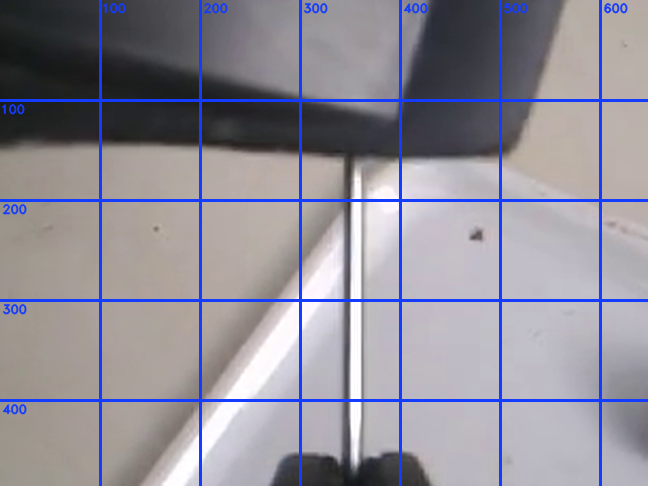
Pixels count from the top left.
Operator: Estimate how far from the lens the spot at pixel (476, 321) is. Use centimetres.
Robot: 32.1 centimetres.
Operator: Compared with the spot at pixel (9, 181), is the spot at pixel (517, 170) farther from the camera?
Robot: No.
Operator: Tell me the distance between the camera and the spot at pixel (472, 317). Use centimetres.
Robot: 32.2 centimetres.
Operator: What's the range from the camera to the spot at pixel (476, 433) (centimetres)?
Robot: 30.4 centimetres.
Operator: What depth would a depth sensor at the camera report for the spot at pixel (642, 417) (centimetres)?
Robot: 28.7 centimetres.
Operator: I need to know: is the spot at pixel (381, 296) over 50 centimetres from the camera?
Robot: No.
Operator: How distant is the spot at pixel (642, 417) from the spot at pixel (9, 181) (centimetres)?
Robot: 27.8 centimetres.
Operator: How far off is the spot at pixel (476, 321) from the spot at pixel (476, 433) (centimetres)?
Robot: 3.6 centimetres.
